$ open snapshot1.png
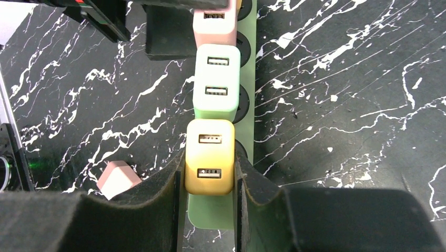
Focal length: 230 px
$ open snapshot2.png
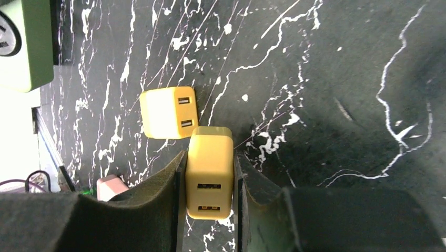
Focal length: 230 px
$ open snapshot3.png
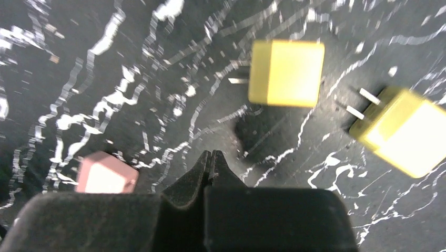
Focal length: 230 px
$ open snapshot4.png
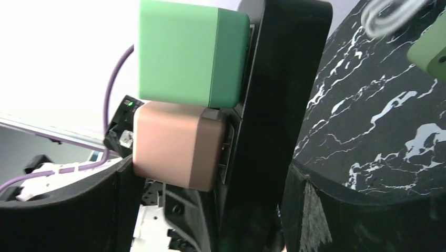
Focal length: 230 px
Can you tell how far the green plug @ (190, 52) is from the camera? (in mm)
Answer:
92 millimetres
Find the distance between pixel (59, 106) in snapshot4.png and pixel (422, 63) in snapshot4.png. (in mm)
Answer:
777 millimetres
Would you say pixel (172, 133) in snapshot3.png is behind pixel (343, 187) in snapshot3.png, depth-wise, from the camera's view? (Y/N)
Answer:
Y
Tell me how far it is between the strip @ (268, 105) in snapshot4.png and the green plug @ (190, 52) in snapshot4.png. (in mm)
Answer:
39 millimetres
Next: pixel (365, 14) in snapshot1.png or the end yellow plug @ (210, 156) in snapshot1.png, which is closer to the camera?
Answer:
the end yellow plug @ (210, 156) in snapshot1.png
